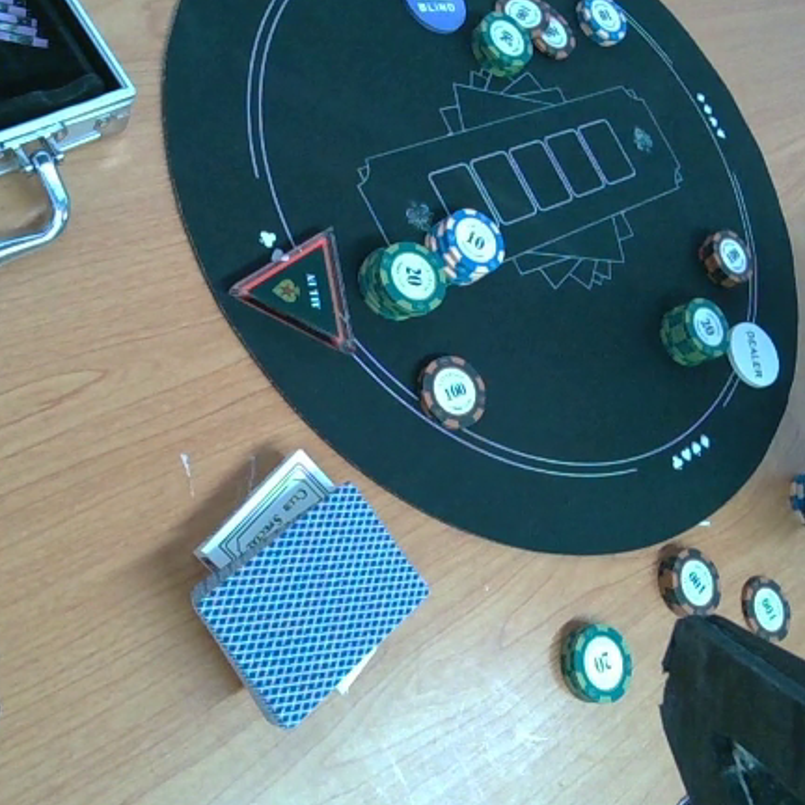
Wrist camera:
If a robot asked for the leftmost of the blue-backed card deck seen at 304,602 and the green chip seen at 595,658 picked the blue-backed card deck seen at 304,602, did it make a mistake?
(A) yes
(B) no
B

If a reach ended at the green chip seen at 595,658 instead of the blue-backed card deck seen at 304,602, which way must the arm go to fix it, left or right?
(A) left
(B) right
A

